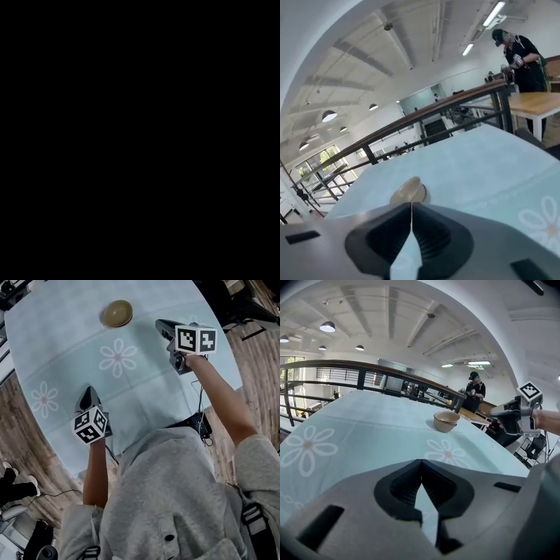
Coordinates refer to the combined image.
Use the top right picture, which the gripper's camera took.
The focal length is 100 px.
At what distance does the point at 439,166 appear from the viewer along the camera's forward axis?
431mm

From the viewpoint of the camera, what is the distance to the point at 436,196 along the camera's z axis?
11.29 inches

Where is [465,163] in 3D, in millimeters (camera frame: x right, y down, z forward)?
(175, 87, 376)

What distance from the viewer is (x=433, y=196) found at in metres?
0.29

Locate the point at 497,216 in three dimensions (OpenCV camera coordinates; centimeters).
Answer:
(17.0, 15.6, 15.9)

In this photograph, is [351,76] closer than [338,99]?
Yes

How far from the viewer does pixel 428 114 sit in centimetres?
76.5

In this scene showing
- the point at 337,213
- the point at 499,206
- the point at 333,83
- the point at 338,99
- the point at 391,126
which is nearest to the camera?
the point at 499,206

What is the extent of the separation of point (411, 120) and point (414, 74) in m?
5.70

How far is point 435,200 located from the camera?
273mm

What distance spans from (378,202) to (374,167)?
417mm

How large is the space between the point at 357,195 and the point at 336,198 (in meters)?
1.55

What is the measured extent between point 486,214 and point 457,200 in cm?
8.5

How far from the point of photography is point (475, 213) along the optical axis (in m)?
0.19

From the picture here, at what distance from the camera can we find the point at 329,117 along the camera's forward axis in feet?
8.20

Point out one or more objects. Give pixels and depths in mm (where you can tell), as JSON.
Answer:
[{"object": "bowls", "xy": [410, 191], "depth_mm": 273}, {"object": "wooden table", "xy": [538, 103]}, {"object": "person", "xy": [525, 51]}]

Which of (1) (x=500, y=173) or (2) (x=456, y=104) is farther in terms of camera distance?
(2) (x=456, y=104)

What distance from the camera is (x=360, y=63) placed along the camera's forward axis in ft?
10.40
